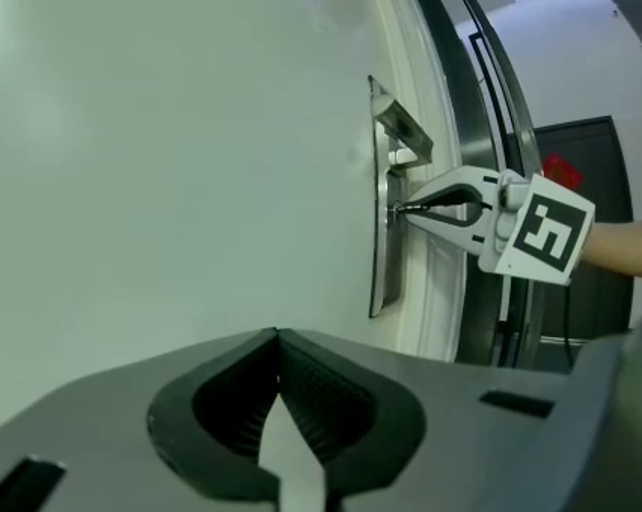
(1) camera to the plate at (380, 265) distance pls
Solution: Approx. 11.3 inches.
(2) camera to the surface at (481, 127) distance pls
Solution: Approx. 20.1 inches.
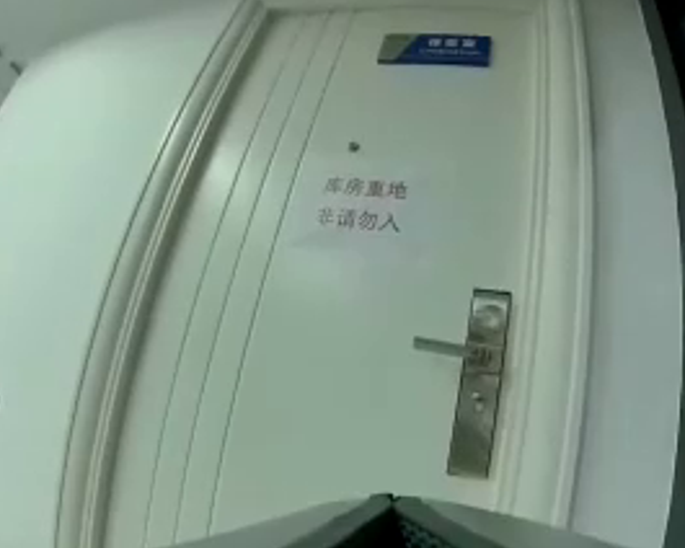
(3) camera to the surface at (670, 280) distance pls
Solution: Approx. 23.2 inches.
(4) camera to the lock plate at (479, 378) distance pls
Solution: Approx. 25.4 inches.
